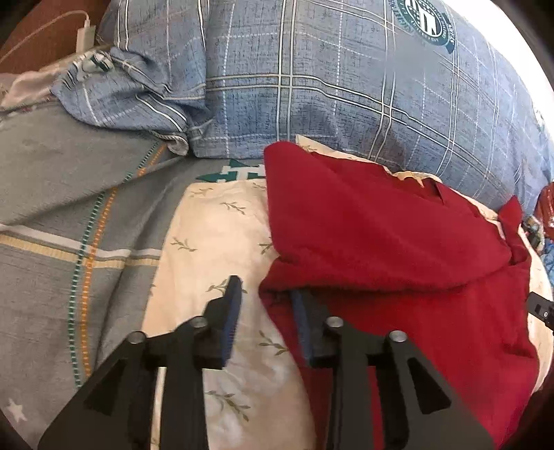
the spot at <275, 350> camera distance ... 0.110 meters.
the spot at <293, 205> camera distance ... 0.148 meters.
the spot at <137, 320> camera distance ... 0.120 meters.
the spot at <108, 344> camera distance ... 0.101 meters.
the spot at <145, 197> camera distance ... 0.183 meters.
the spot at <294, 369> camera distance ... 0.102 meters.
lens-to-spot at <270, 245> distance ... 0.161 meters.
